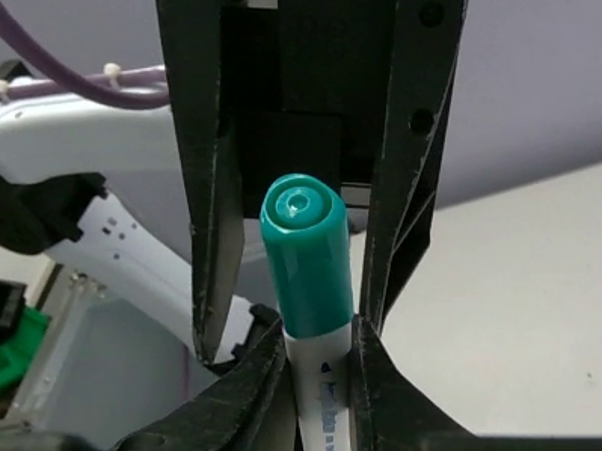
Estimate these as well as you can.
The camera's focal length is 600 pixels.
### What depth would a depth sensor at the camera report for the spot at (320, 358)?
~4.5 inches.

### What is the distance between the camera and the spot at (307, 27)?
~8.0 inches.

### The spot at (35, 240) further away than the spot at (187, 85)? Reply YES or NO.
YES.

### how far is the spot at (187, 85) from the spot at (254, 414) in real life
~5.4 inches.

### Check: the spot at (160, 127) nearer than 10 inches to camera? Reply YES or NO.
NO.

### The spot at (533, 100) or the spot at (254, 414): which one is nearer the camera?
The spot at (254, 414).

